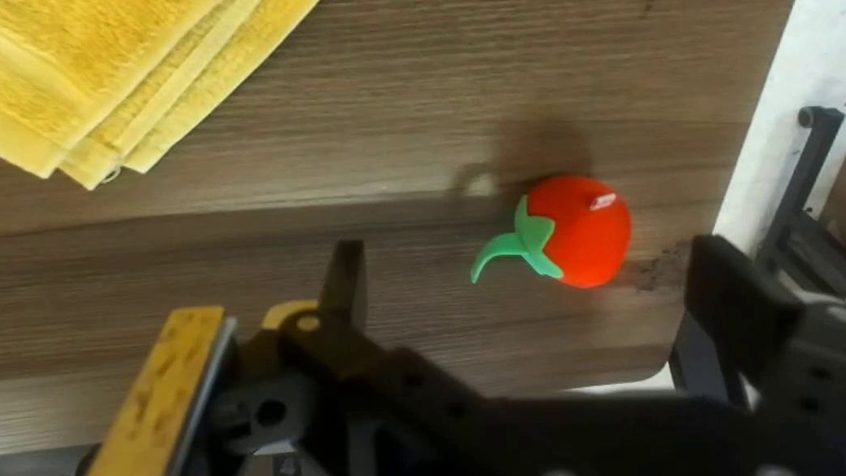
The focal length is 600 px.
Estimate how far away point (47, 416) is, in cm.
34.4
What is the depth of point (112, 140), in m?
0.25
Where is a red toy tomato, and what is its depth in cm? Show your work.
Location: (583, 231)
Edge pixels: (549, 276), (553, 176)
Span in the image = sqrt((553 - 549)^2 + (276 - 176)^2) = 100 px
Physical span: about 4.8 cm
Distance = focal length * physical span / span in the image = 600 * 4.8 / 100 = 28.8 cm
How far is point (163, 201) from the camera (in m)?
0.28
